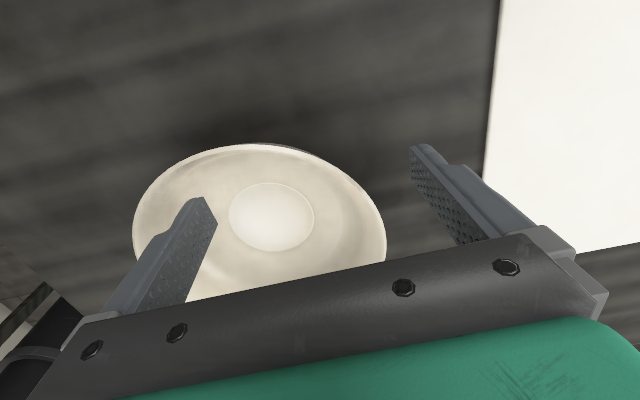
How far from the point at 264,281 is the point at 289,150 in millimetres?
133

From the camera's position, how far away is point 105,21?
14.5cm

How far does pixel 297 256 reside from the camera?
22.4cm

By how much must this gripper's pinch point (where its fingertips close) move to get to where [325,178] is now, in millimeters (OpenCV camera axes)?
(10, -7, 28)

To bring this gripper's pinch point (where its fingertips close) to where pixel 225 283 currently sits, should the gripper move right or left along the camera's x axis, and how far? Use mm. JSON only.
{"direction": "left", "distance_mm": 67}

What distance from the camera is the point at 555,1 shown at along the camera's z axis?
148 mm

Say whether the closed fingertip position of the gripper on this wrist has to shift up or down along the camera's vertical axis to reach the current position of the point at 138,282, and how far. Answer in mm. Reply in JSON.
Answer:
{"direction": "down", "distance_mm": 36}

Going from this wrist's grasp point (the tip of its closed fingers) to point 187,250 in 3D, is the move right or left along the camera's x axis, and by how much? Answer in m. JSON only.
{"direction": "left", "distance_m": 0.053}

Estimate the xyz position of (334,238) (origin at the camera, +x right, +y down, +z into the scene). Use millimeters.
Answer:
(11, 29, 211)

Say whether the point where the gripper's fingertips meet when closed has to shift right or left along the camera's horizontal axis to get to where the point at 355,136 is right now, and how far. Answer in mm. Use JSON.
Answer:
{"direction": "right", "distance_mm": 30}

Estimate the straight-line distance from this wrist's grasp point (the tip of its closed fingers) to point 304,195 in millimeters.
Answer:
46

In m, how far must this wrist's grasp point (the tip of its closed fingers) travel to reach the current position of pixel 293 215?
0.059

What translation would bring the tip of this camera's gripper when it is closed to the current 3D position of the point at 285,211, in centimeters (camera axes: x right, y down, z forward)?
(-1.9, 1.5, 5.3)

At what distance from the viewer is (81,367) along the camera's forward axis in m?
0.060

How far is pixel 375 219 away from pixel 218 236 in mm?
119

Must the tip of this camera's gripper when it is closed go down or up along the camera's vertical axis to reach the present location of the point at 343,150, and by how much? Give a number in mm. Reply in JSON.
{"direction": "up", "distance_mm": 27}

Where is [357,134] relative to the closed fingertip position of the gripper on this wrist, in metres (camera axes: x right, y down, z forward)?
(0.031, -0.036, 0.032)

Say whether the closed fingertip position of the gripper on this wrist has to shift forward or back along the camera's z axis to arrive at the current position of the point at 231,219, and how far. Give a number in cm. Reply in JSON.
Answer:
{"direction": "forward", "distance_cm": 5.4}

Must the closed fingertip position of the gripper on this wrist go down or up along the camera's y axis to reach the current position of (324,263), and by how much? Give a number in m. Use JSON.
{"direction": "down", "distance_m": 0.057}

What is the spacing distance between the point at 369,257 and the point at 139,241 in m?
0.139
